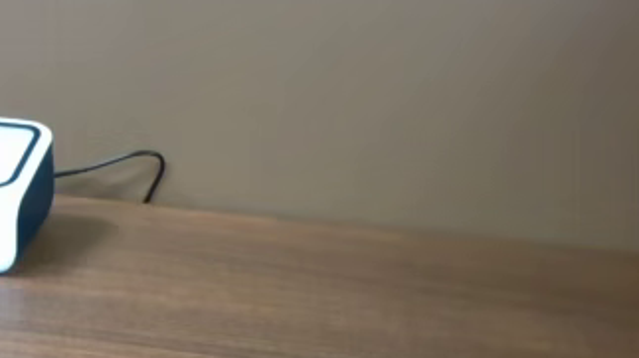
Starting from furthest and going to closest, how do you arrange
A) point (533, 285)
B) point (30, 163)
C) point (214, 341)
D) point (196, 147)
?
1. point (196, 147)
2. point (533, 285)
3. point (30, 163)
4. point (214, 341)

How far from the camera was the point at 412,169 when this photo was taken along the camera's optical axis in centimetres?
62.8

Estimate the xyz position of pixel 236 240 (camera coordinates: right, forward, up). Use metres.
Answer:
(-0.075, 0.574, -0.056)

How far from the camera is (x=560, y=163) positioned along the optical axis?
0.630 m

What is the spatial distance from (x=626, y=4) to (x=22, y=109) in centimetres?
55.1

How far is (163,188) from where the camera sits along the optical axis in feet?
2.060

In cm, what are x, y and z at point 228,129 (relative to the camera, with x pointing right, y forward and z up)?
(-8.7, 60.9, 4.6)

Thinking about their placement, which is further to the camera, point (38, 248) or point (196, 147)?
point (196, 147)

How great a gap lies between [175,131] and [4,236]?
0.652ft

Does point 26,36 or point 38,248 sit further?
point 26,36

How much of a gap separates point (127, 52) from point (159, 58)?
2.9 cm

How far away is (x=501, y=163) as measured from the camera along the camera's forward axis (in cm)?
62.8

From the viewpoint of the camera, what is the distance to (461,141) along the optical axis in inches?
24.37

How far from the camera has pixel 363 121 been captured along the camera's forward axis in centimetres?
61.1

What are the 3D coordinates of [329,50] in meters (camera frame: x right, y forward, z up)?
(0.008, 0.588, 0.114)

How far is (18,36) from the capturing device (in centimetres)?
57.5

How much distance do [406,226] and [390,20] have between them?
199 mm

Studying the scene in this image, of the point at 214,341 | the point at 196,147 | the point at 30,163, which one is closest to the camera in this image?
the point at 214,341

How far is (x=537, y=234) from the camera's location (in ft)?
2.146

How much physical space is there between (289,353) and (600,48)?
15.40 inches

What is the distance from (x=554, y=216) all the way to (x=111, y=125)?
44.0cm

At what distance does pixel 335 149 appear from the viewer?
61.9 cm

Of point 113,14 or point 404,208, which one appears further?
point 404,208
